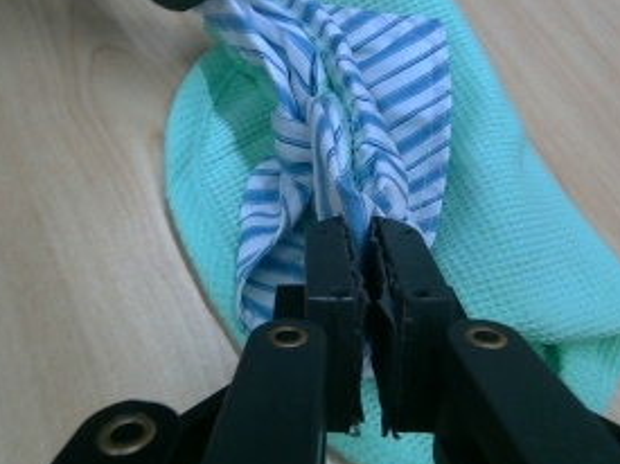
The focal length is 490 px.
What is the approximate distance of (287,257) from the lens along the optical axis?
13.9 centimetres

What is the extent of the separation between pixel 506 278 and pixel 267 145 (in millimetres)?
86

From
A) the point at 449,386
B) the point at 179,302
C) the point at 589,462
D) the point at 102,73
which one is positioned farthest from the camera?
the point at 102,73

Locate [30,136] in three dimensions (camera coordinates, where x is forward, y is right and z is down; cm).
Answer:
(15.3, -8.7, -3.0)

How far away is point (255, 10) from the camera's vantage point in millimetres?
141

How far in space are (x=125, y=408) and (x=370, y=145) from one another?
84 mm

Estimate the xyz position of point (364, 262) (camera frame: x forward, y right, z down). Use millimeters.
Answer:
(97, 11, 6)

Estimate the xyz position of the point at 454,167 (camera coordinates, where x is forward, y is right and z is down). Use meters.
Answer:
(0.144, 0.043, -0.019)

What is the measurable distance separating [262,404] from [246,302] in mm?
78

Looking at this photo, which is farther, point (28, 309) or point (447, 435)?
point (28, 309)

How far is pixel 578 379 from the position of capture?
150 millimetres

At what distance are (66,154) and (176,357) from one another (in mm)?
73

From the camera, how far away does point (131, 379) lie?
0.13 m

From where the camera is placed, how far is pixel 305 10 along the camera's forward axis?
146 mm

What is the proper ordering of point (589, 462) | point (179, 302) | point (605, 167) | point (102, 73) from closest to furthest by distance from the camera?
point (589, 462) → point (179, 302) → point (102, 73) → point (605, 167)

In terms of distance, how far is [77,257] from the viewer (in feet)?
0.46

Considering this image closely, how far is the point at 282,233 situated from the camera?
0.458ft

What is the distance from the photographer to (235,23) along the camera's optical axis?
14.0cm

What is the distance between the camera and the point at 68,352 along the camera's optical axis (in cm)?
12.9

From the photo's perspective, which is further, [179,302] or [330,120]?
[179,302]

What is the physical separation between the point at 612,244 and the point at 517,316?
0.07 metres

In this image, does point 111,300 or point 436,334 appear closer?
point 436,334
